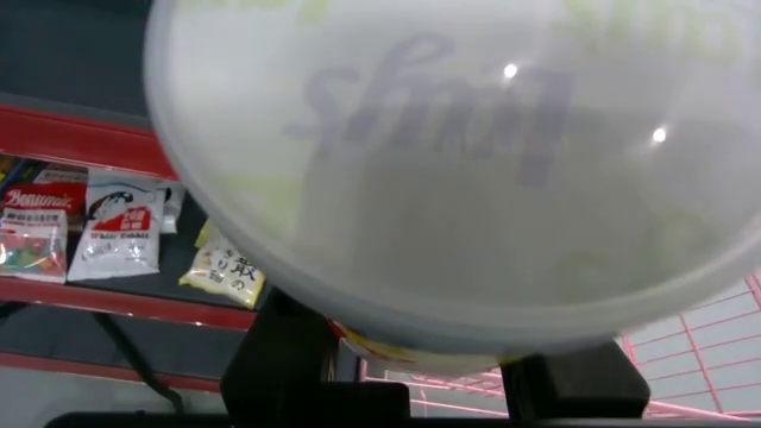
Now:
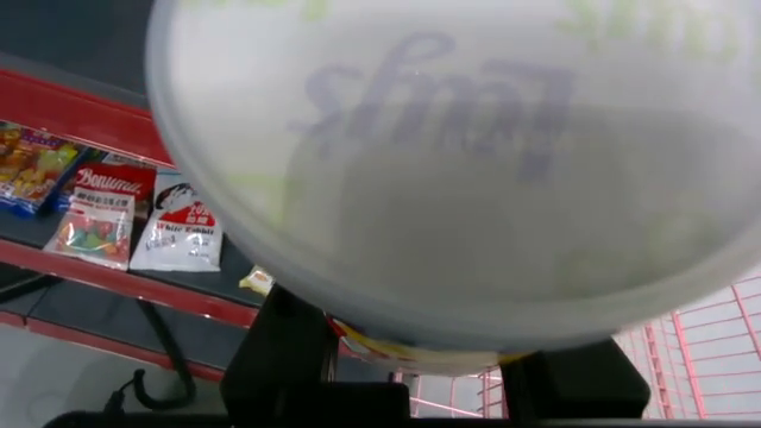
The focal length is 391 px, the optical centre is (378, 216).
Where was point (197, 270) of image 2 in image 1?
[136, 274]
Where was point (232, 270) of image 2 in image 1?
[172, 270]
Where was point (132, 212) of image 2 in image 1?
[65, 226]
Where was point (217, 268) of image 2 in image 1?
[155, 269]
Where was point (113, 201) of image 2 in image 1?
[44, 217]
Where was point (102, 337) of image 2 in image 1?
[63, 359]
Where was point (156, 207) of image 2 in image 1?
[89, 218]
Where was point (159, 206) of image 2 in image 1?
[92, 217]
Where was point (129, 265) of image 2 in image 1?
[66, 278]
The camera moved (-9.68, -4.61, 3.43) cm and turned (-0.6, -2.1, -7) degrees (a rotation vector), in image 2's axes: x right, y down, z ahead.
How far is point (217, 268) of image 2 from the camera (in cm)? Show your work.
In image 1: (155, 269)
Lens distortion: small
Corrected for the turn = (155, 269) rotated by (0.6, 2.1, 7) degrees = (169, 238)
Disparity in x = 169 - 217 = -48 px
Pixels from centre = 169 - 378 = -209 px
Depth = (focal length · move right - pixels from centre · move ahead) / disparity = (391 · (-9.68) - (-209) · 3.43) / (-48) = (-3784.88 - (-716.87)) / (-48) = -3068.01 / (-48) = 63.9 cm
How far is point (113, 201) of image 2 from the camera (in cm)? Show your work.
In image 1: (44, 217)
Lens distortion: small
Corrected for the turn = (44, 217) rotated by (0.6, 2.1, 7) degrees = (70, 174)
Disparity in x = 70 - 113 = -43 px
Pixels from centre = 70 - 378 = -308 px
Depth = (focal length · move right - pixels from centre · move ahead) / disparity = (391 · (-9.68) - (-308) · 3.43) / (-43) = (-3784.88 - (-1056.44)) / (-43) = -2728.44 / (-43) = 63.5 cm
